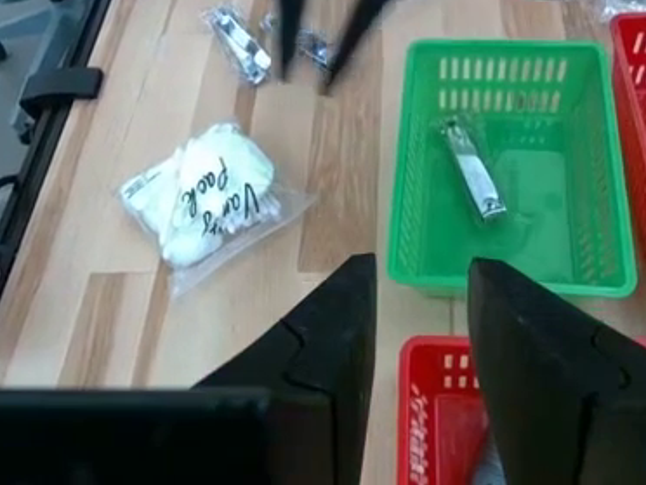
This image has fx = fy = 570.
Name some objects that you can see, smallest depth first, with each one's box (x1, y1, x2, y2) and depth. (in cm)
- small silver packet: [443, 116, 507, 221], 33.2 cm
- white plastic packet: [120, 123, 313, 297], 33.7 cm
- green plastic basket: [387, 40, 637, 297], 36.3 cm
- small silver packet: [203, 3, 273, 85], 41.6 cm

